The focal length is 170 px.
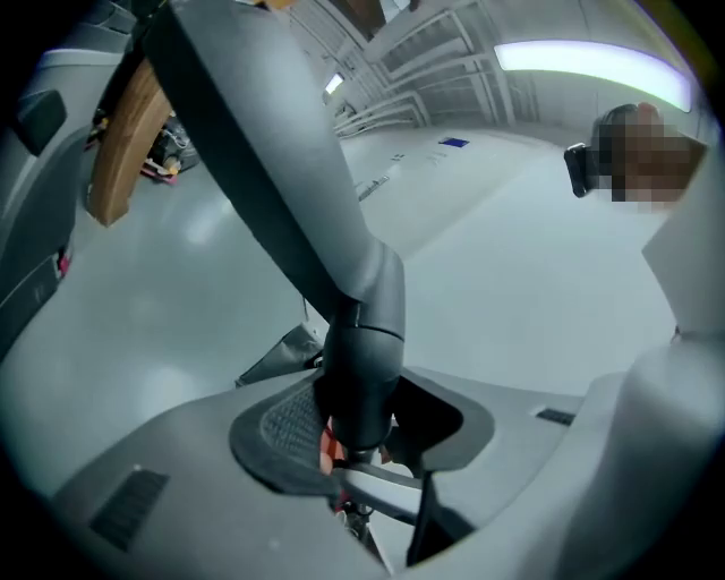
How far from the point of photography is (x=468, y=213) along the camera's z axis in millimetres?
783

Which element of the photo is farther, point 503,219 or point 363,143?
point 363,143

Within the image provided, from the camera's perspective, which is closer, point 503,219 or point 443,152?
point 503,219

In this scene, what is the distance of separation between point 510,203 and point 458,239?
0.365 metres

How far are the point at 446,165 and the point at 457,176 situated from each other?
19.2cm

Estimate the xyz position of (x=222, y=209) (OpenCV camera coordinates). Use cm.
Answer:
(-116.9, -64.8, 114.3)

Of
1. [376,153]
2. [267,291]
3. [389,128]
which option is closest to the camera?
[267,291]

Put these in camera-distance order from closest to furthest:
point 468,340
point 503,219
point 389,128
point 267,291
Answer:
point 468,340
point 503,219
point 267,291
point 389,128

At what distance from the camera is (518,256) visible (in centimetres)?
55.6

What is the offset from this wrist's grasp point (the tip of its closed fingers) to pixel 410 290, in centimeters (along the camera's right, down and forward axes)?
(22.4, -3.0, 66.9)

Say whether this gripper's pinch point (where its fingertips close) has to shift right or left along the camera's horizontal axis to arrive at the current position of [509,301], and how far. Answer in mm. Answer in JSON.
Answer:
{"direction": "right", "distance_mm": 543}

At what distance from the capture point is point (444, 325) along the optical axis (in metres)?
0.623

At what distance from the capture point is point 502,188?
28.20 inches

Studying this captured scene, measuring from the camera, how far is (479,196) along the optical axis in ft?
2.574

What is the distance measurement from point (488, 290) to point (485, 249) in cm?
20.2

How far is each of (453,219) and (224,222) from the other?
1.591m

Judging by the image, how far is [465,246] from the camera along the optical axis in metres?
0.720

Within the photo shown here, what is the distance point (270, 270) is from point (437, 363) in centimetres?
121.1

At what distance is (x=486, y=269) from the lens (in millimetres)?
620

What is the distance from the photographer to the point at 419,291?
29.63 inches

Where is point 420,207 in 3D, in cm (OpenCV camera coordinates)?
(38.1, -49.4, 100.0)

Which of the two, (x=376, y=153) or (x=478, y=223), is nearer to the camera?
(x=478, y=223)

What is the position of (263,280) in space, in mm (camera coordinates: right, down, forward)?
(-667, -35, 1079)

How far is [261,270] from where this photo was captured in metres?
1.118

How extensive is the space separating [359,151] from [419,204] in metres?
2.305

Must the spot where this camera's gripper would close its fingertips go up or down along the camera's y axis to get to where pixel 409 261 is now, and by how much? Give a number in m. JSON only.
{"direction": "up", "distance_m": 0.180}

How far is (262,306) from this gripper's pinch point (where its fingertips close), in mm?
1039
